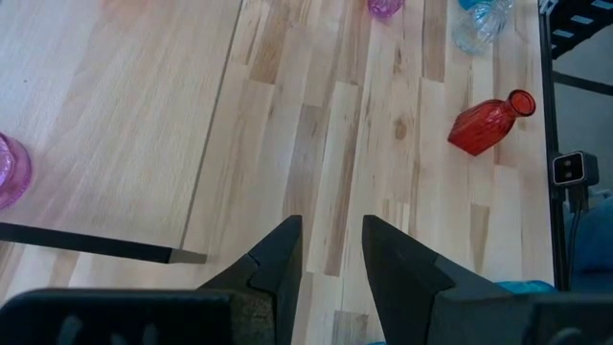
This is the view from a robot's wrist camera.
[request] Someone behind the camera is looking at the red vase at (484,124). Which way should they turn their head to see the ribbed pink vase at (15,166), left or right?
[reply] Left
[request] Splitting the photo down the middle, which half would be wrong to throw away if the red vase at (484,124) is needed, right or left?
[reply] Right
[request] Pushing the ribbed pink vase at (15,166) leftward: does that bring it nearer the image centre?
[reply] No
